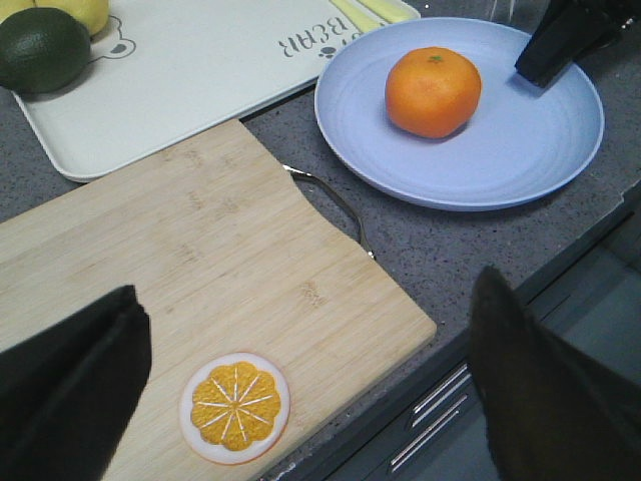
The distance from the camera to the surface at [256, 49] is 0.494m.
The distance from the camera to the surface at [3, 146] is 0.414m.
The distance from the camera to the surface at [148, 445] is 0.254m.
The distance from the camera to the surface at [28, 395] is 0.068m.
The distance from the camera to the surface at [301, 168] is 0.397m.
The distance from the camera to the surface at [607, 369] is 0.075m.
